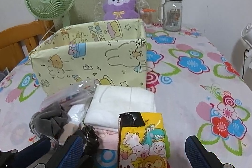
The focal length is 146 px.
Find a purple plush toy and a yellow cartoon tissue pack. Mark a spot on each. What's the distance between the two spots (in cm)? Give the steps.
Purple plush toy: pixel (119, 5), depth: about 48.2 cm
Yellow cartoon tissue pack: pixel (143, 149), depth: about 14.1 cm
Gap in the image plane: about 41.8 cm
Depth gap = 48.2 - 14.1 = 34.1 cm
Straight-line distance = sqrt(gap in the image plane^2 + depth gap^2) = sqrt(41.8^2 + 34.1^2) = 53.9 cm
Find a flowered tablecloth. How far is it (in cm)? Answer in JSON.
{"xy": [217, 82], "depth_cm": 26.8}
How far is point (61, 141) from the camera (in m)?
0.17
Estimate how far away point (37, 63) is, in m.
0.19
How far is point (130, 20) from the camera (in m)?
0.29
